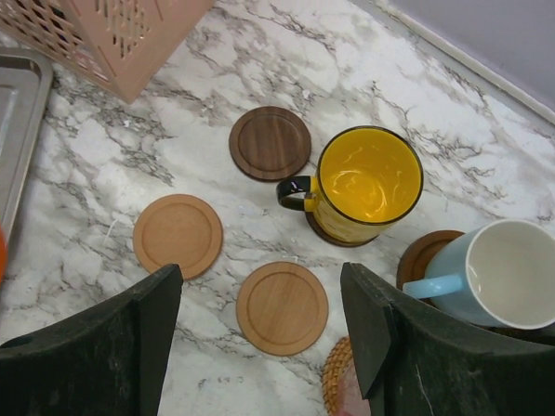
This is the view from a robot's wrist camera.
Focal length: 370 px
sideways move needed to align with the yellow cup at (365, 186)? 0.101 m to the right
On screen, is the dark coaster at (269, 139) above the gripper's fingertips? Yes
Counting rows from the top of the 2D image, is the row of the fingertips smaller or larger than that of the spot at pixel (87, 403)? Smaller
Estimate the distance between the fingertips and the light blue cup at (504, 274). 0.278 m
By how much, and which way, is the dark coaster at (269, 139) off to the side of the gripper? 0.001 m to the right
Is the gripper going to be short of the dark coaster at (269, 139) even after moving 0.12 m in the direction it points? Yes
